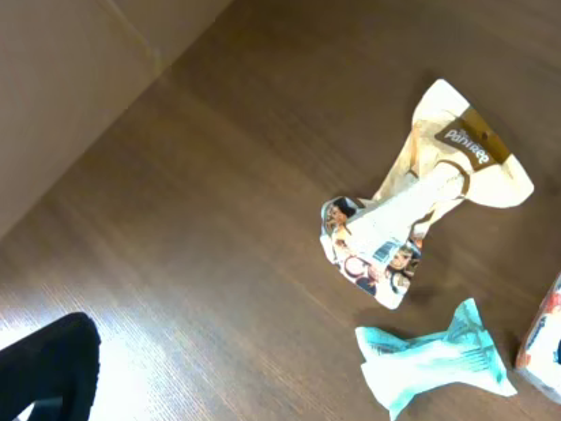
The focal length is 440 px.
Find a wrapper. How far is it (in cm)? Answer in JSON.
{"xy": [456, 166], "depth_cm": 43.0}
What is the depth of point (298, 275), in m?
0.46
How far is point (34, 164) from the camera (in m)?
0.52
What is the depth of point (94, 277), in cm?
49.5
